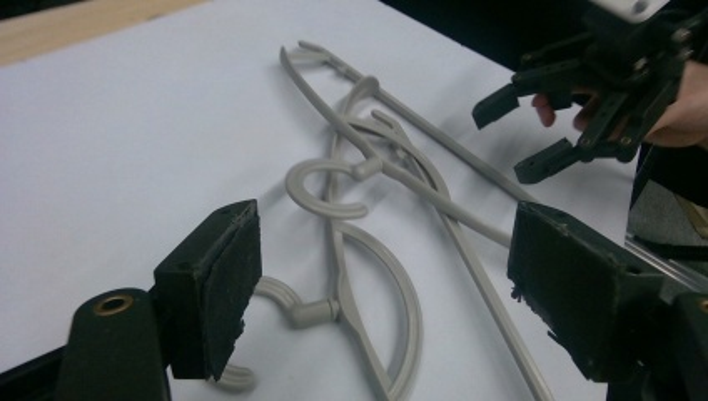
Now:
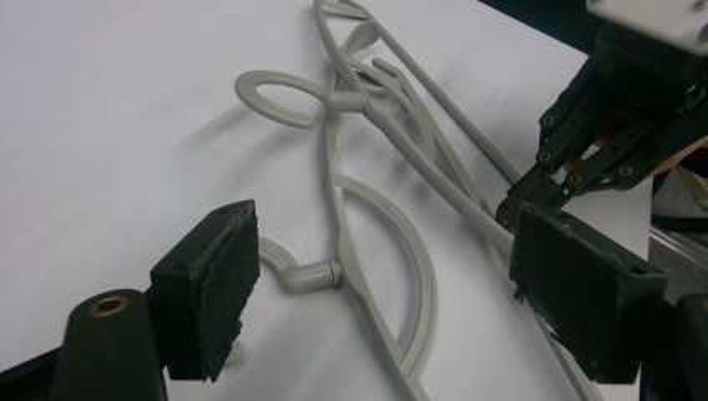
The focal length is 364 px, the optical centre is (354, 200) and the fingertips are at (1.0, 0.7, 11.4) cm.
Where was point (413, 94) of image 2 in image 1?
[408, 138]
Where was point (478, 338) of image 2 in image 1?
[457, 368]
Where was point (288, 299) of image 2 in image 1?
[293, 333]
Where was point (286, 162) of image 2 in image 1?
[293, 209]
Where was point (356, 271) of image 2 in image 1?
[351, 307]
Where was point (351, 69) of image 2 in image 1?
[349, 126]
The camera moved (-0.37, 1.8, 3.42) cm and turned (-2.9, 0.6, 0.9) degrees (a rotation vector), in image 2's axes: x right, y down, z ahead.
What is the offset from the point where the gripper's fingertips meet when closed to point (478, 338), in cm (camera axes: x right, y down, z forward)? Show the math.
In image 1: (457, 368)
Lens distortion: small
Without the rotation = (457, 368) rotated by (2.9, -0.6, -0.9) degrees = (453, 344)
Disparity in x = 453 - 478 = -25 px
Pixels from centre = 453 - 354 = 99 px
Depth = (focal length × move right - pixels from centre × move ahead) / disparity = (364 × (-0.37) - 99 × 3.42) / (-25) = (-134.68 - 338.58) / (-25) = -473.26 / (-25) = 18.9 cm
Right of the camera = (x - centre x) × depth / focal length = (478 - 354) × 18.9 / 364 = 6.4 cm
Down from the camera = (y - centre y) × depth / focal length = (338 - 200) × 18.9 / 364 = 7.2 cm
From the fingertips = (right, down, depth) - fingertips = (6.4, 7.2, 18.9) - (1.0, 0.7, 11.4) = (5.4, 6.5, 7.5) cm
If I closed now, would that point be between the fingertips? no
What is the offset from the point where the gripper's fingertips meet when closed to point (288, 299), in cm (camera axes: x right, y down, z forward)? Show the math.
In image 1: (293, 333)
Lens distortion: small
Without the rotation = (293, 333) rotated by (2.9, -0.6, -0.9) degrees = (292, 314)
Disparity in y = 314 - 299 = 15 px
Pixels from centre = 314 - 200 = 114 px
Depth = (focal length × move down - pixels from centre × move ahead) / disparity = (364 × 1.8 - 114 × 3.42) / 15 = (655.2 - 389.88) / 15 = 265.32 / 15 = 17.7 cm
Right of the camera = (x - centre x) × depth / focal length = (288 - 354) × 17.7 / 364 = -3.2 cm
Down from the camera = (y - centre y) × depth / focal length = (299 - 200) × 17.7 / 364 = 4.8 cm
From the fingertips = (right, down, depth) - fingertips = (-3.2, 4.8, 17.7) - (1.0, 0.7, 11.4) = (-4.2, 4.1, 6.3) cm
If I closed now, would that point be between the fingertips? no
